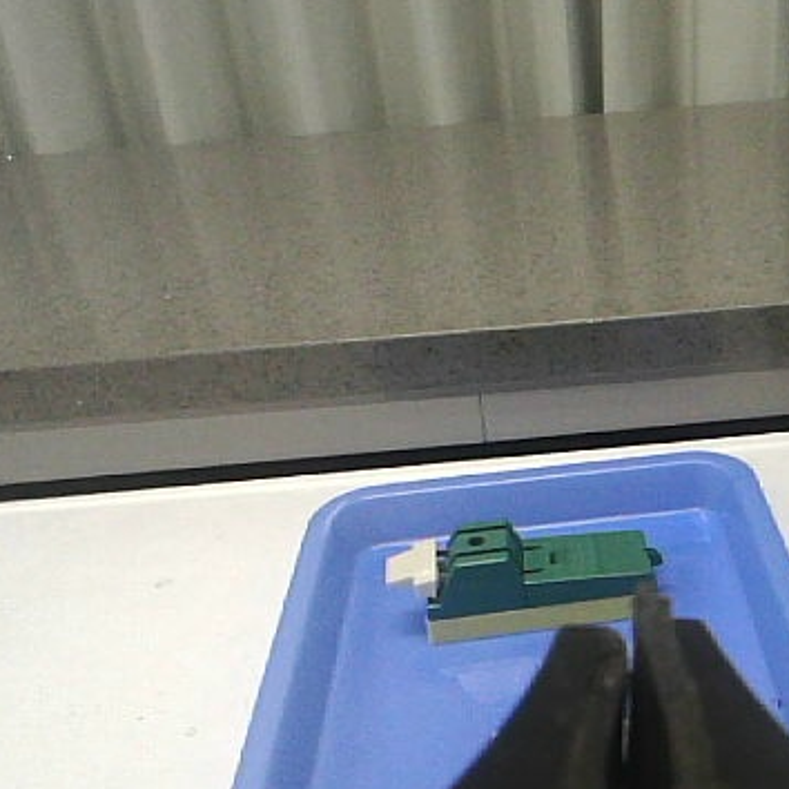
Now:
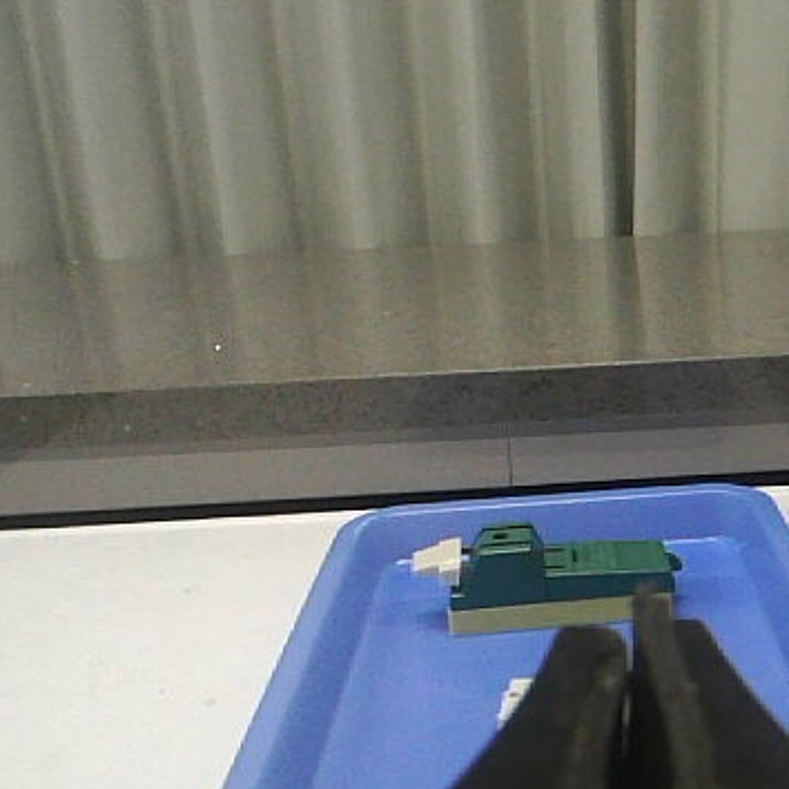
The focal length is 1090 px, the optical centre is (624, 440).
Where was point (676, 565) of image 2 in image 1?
[657, 560]
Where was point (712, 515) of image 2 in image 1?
[694, 490]
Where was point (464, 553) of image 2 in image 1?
[440, 557]
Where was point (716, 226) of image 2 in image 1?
[691, 100]
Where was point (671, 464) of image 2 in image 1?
[650, 416]
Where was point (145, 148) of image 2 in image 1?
[70, 27]
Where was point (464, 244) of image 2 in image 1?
[423, 127]
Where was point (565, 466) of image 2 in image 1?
[540, 422]
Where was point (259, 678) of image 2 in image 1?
[239, 698]
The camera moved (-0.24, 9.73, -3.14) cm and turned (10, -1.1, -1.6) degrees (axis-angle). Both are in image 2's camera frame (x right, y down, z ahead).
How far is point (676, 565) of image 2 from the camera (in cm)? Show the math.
In image 1: (657, 560)
Lens distortion: small
Without the rotation = (657, 560) rotated by (-10, 1.1, 1.6) degrees = (673, 760)
Disparity in y = 760 - 565 = 195 px
Pixels from centre = 760 - 440 = 320 px
Depth = (focal length * move down - pixels from centre * move ahead) / disparity = (1090 * 9.73 - 320 * (-3.14)) / 195 = (10605.7 - (-1004.8)) / 195 = 11610.5 / 195 = 59.5 cm
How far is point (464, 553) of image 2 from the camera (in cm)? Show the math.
In image 1: (440, 557)
Lens distortion: small
Without the rotation = (440, 557) rotated by (-10, 1.1, 1.6) degrees = (450, 749)
Disparity in y = 749 - 553 = 196 px
Pixels from centre = 749 - 440 = 309 px
Depth = (focal length * move down - pixels from centre * move ahead) / disparity = (1090 * 9.73 - 309 * (-3.14)) / 196 = (10605.7 - (-970.26)) / 196 = 11575.96 / 196 = 59.1 cm
